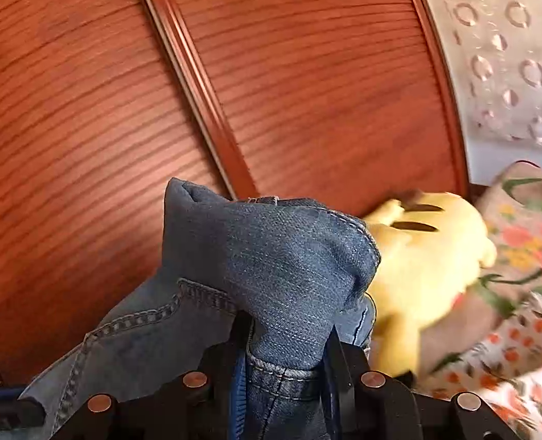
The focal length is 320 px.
1. I'd like to know the distance between the reddish wooden wardrobe seen at <90, 93> and the spot at <378, 188>. In m, please. Tell me briefly.
Close to 0.662 m.
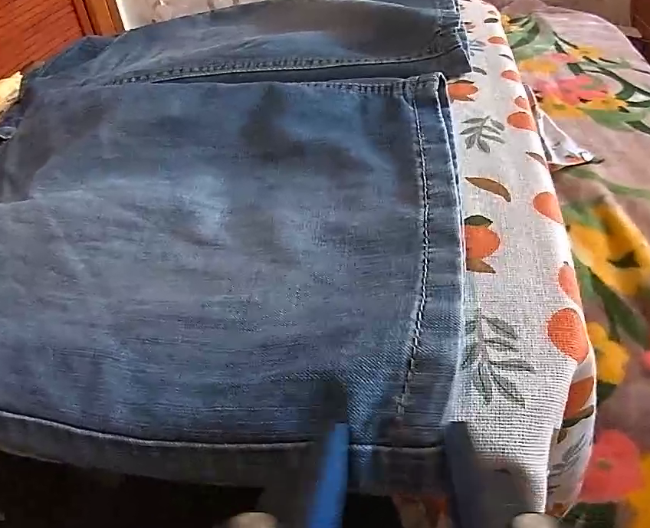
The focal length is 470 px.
2. I'd like to know the distance between the spot at <351, 364> and the spot at <647, 191>. In m, please. Tell me briefly.
Close to 0.575 m.
